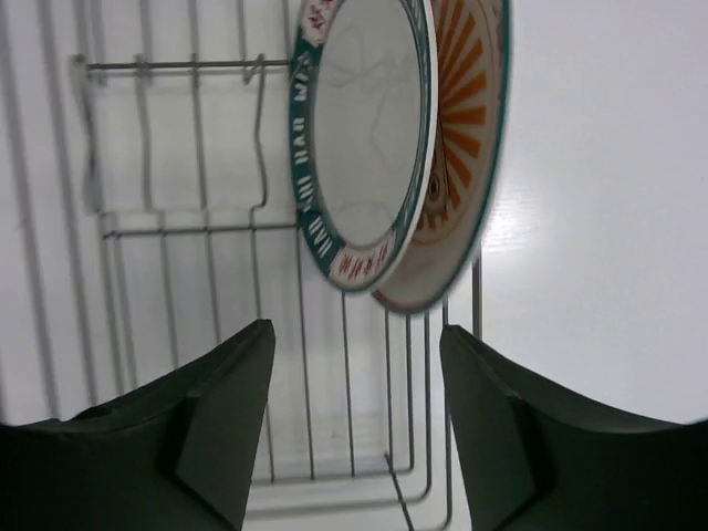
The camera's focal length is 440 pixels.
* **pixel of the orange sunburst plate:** (459, 166)
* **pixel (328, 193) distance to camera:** 27.3 cm
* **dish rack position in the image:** (167, 232)
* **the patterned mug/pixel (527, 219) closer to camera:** Not visible
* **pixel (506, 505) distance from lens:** 8.5 cm
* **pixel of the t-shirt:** T-shirt not visible
